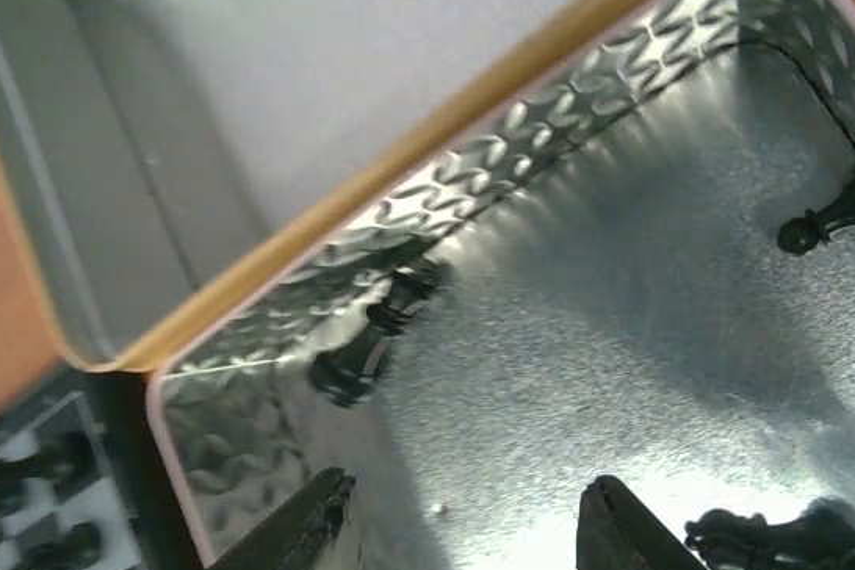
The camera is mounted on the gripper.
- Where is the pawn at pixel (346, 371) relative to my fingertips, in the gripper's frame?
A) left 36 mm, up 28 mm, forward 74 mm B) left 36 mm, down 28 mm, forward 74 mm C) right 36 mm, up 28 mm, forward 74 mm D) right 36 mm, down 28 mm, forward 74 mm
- B
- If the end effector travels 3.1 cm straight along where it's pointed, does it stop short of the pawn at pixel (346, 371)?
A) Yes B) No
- A
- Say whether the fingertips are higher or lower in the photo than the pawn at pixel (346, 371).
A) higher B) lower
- B
